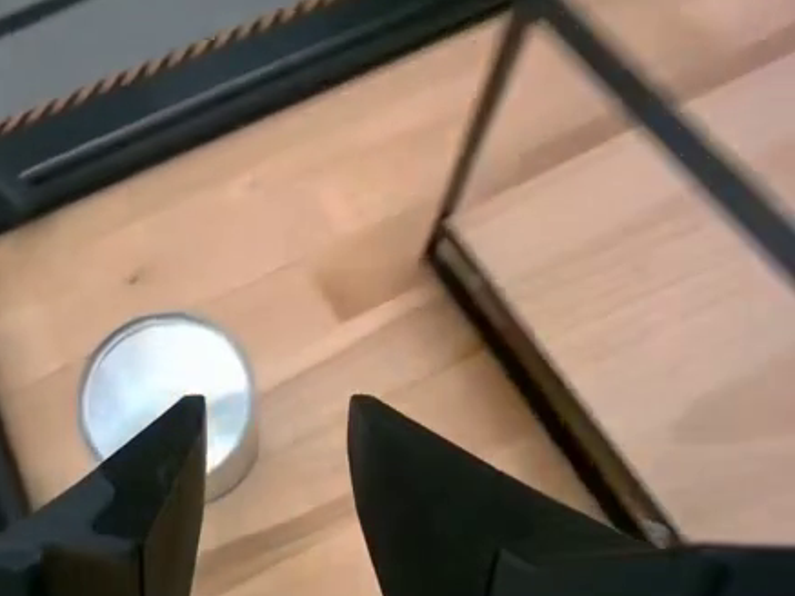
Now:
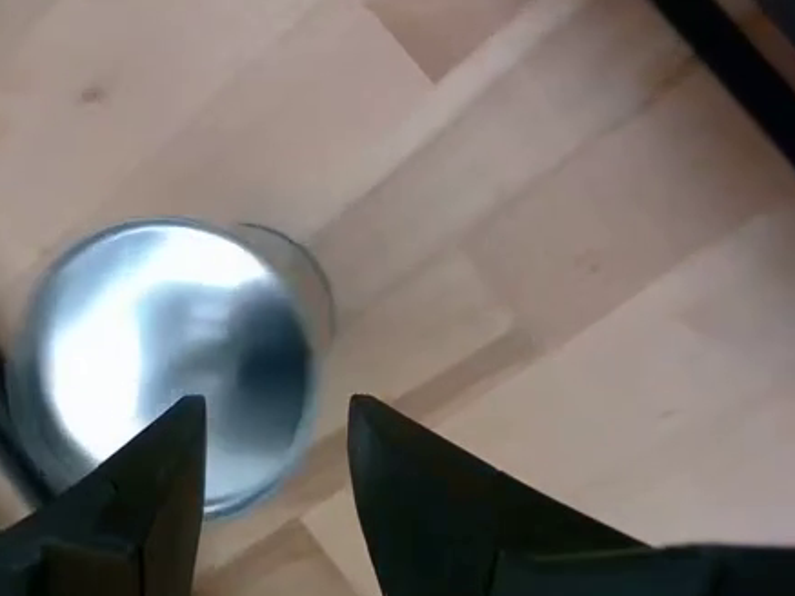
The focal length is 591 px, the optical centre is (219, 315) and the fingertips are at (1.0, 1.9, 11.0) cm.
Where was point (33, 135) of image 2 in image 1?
[86, 294]
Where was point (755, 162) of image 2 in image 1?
[512, 407]
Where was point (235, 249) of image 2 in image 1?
[231, 354]
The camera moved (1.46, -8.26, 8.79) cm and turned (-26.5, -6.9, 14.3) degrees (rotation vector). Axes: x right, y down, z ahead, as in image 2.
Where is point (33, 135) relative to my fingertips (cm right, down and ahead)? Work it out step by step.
In image 1: (86, 294)
Lens distortion: small
With the camera's turn undone = (86, 294) rotated by (26.5, 6.9, -14.3) degrees = (110, 31)
Shift in y = 31 - 135 = -104 px
Pixels from centre = 31 - 315 = -284 px
Depth = (focal length * move down - pixels from centre * move ahead) / shift = (591 * (-8.26) - (-284) * 8.79) / (-104) = (-4881.66 - (-2496.36)) / (-104) = -2385.3 / (-104) = 22.9 cm
Right of the camera = (x - centre x) * depth / focal length = (33 - 219) * 22.9 / 591 = -7.2 cm
Down from the camera = (y - centre y) * depth / focal length = (135 - 315) * 22.9 / 591 = -7.0 cm
Offset = (right, down, depth) - fingertips = (-7.2, -7.0, 22.9) - (1.0, 1.9, 11.0) = (-8.2, -8.9, 11.9) cm
Is that point where the fingertips would close? no
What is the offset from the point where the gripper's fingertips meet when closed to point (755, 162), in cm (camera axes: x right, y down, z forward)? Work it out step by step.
In image 1: (512, 407)
Lens distortion: small
With the camera's turn undone = (512, 407) rotated by (26.5, 6.9, -14.3) degrees = (611, 26)
Shift in x = 611 - 755 = -144 px
Pixels from centre = 611 - 219 = 392 px
Depth = (focal length * move right - pixels from centre * move ahead) / shift = (591 * 1.46 - 392 * 8.79) / (-144) = (862.86 - 3445.68) / (-144) = -2582.82 / (-144) = 17.9 cm
Right of the camera ~ 16.5 cm
Down from the camera ~ -4.7 cm
Offset = (right, down, depth) - fingertips = (16.5, -4.7, 17.9) - (1.0, 1.9, 11.0) = (15.5, -6.6, 6.9) cm
Is that point where the fingertips would close? no
